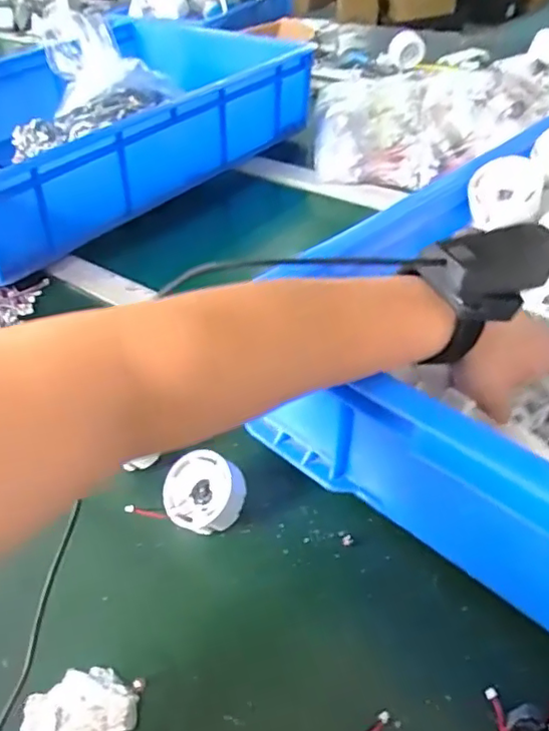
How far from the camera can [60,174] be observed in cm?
62.4

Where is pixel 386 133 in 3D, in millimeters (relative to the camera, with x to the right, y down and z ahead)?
(148, -311, 824)

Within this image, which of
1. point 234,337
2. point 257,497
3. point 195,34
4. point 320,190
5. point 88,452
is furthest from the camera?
point 195,34

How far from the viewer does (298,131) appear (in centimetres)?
95.5

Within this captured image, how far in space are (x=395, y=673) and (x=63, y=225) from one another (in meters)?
0.574

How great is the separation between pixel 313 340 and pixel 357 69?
107.2 centimetres

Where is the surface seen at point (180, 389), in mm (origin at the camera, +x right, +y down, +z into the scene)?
(-41, 10, 247)

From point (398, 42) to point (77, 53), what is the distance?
609 mm

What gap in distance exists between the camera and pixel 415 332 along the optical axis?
319 mm

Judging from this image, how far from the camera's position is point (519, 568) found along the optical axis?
0.358 meters

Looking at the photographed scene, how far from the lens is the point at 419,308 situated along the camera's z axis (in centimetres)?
32.3

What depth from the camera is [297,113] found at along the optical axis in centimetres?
93.7

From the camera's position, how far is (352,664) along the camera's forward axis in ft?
1.169

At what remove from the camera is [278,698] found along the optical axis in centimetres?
34.2

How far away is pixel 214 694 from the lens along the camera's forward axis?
13.57 inches

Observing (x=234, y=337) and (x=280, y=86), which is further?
(x=280, y=86)

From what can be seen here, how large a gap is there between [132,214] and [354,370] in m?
0.524

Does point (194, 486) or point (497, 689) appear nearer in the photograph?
point (497, 689)

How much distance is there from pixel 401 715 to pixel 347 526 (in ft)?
0.396

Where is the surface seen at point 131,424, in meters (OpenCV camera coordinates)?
(-0.058, 0.024, 0.234)

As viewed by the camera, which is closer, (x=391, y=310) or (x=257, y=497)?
(x=391, y=310)

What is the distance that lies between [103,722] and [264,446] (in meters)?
0.213

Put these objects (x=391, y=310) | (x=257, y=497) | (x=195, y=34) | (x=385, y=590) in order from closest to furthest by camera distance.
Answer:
(x=391, y=310)
(x=385, y=590)
(x=257, y=497)
(x=195, y=34)
